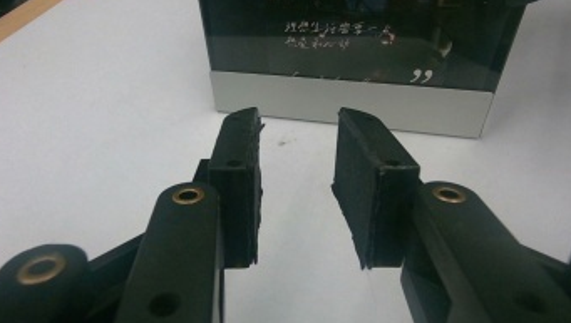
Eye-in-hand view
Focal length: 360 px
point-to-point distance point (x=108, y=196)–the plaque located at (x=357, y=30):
16.6 centimetres
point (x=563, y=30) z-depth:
25.5 centimetres
